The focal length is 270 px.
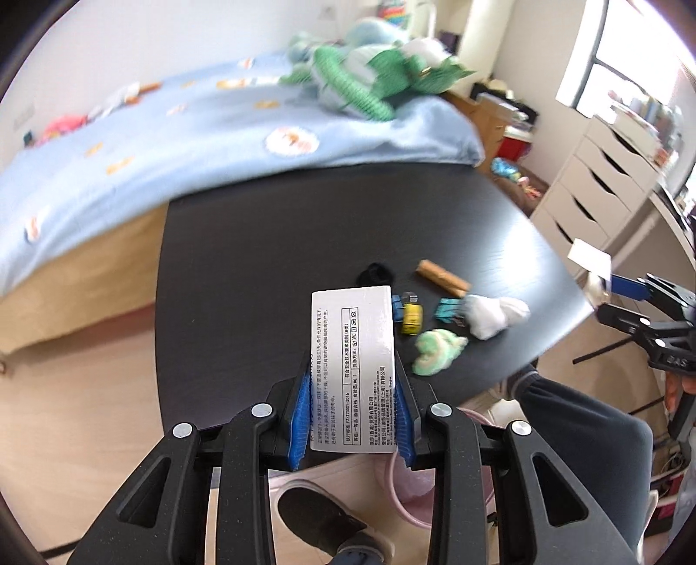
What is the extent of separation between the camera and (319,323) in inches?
4.20

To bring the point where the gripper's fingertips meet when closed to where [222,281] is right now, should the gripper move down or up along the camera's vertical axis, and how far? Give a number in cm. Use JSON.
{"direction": "up", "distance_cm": 4.8}

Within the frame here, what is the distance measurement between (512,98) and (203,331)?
1.838 metres

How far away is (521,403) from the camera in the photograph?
1.507 feet

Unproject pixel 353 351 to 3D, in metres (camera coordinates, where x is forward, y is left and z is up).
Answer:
(0.101, -0.001, -0.022)

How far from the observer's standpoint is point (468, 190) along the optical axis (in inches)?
16.78

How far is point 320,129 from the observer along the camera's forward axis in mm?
389

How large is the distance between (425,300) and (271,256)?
0.174 metres

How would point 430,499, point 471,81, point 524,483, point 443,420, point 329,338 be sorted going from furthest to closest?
1. point 471,81
2. point 430,499
3. point 329,338
4. point 443,420
5. point 524,483

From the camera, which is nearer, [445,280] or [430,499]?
[445,280]

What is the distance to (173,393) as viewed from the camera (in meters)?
0.188

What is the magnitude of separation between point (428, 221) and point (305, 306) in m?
0.213

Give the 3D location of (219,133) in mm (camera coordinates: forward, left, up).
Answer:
(382, 242, 296)

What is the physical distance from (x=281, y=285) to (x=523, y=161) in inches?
73.52

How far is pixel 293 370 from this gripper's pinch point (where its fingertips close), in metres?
0.106

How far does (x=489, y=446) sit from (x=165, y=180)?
45.9 cm

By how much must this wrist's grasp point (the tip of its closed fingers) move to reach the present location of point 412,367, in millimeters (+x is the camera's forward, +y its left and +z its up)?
(98, -55, -31)

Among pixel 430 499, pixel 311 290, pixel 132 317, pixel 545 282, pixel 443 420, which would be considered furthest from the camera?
pixel 132 317

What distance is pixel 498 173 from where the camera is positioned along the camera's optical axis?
1.149 meters

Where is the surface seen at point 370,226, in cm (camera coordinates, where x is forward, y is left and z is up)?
(33.2, -2.5, 8.6)

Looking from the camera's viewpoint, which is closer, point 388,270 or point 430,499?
point 388,270

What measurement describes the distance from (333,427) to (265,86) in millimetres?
977

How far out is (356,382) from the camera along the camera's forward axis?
97 mm

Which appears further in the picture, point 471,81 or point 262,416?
point 471,81

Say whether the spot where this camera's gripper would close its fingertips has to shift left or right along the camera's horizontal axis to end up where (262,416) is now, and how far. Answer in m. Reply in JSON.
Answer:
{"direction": "left", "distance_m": 0.028}

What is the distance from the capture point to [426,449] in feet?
0.215

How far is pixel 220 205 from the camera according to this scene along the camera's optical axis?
1.064 ft
